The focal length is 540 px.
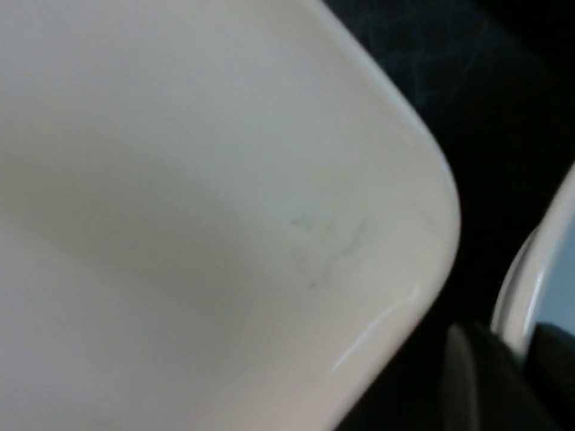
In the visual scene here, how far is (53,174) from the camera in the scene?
135 millimetres

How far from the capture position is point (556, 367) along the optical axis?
8.9 cm

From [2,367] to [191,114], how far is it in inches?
3.23

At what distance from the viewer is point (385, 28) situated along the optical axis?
137mm

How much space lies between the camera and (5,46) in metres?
0.128

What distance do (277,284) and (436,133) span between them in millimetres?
59

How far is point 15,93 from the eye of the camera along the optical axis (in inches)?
5.14

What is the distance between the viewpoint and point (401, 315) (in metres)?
0.147

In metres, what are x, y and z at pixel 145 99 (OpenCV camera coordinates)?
(-0.034, -0.028, 0.134)

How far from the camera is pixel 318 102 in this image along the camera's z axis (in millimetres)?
139

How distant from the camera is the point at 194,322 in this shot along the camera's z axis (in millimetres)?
146

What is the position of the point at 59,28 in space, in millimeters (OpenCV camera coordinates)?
(-53, -43, 129)

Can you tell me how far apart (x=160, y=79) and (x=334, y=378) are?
9.1 cm

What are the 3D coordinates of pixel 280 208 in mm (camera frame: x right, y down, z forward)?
(-2, -2, 143)

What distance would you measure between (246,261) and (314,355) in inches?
1.27

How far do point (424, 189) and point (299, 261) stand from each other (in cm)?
3.9

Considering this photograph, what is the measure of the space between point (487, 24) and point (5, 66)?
118 millimetres

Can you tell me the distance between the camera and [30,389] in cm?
14.5
